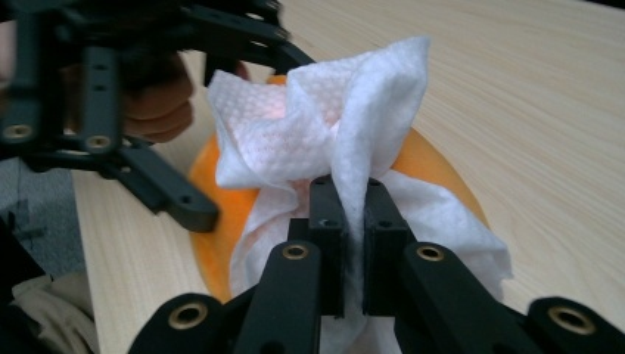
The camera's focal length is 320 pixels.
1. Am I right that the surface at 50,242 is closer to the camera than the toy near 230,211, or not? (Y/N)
N
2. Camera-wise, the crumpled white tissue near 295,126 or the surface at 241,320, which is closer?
It looks like the surface at 241,320 is nearer.
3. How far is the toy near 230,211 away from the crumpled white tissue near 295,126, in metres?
Roughly 0.050 metres in a straight line.
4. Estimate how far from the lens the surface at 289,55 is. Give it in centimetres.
It's roughly 18.5 centimetres from the lens.
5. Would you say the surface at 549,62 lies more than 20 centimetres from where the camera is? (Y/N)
Y
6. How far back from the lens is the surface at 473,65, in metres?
Roughly 0.330 metres.
